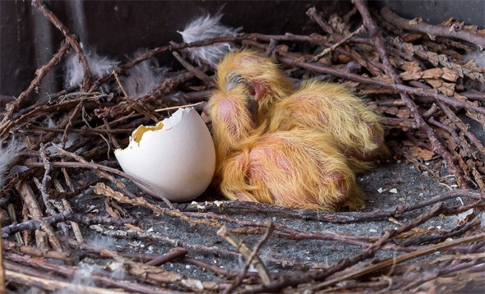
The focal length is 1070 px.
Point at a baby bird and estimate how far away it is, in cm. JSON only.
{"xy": [306, 106], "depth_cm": 34.9}
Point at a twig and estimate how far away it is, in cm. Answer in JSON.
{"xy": [111, 171], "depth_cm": 32.1}
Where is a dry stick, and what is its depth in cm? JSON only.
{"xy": [205, 43], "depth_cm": 37.9}
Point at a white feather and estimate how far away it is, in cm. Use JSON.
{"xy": [205, 33], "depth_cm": 38.9}
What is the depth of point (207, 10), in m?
0.397
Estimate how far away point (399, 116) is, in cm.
36.5
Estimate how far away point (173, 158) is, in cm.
32.4
